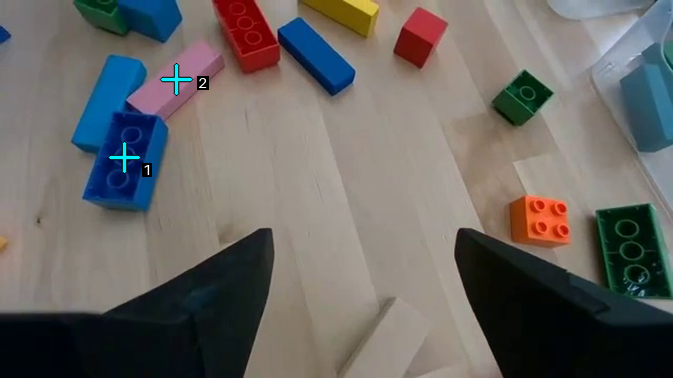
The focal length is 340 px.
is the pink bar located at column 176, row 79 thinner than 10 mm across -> no
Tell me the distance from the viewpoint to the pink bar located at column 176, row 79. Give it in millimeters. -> 254
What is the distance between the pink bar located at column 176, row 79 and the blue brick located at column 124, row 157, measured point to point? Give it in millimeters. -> 70
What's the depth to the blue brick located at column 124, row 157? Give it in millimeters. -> 229
